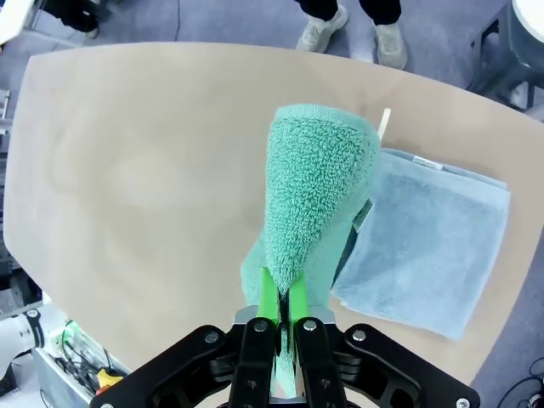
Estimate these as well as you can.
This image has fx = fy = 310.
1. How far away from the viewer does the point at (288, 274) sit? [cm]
13.6 centimetres
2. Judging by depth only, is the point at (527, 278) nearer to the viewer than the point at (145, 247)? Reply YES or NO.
NO
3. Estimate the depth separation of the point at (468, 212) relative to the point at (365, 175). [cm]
13.8 centimetres
